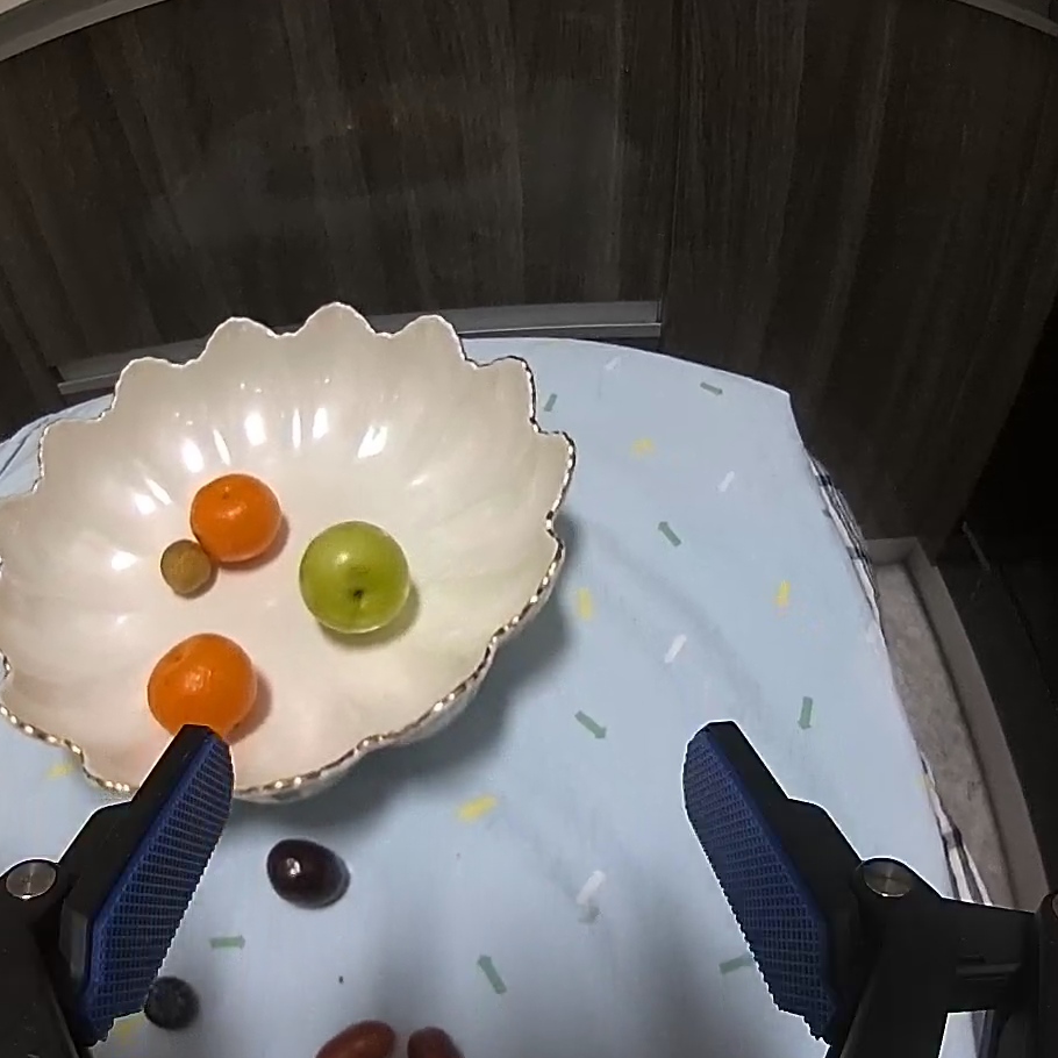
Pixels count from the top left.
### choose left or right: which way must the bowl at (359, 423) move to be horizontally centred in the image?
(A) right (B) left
A

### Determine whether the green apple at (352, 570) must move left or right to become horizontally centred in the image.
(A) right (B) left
A

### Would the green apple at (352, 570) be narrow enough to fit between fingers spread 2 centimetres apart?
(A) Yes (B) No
B

